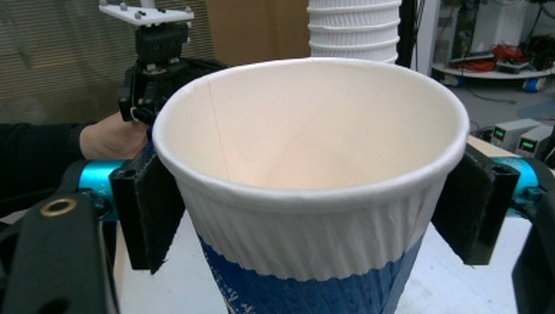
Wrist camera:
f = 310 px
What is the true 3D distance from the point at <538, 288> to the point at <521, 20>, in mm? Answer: 3385
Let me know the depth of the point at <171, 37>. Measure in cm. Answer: 30.8
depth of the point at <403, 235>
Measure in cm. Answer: 6.4
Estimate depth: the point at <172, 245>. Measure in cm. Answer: 35.9
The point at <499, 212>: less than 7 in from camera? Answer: Yes.
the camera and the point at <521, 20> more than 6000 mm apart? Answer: No.
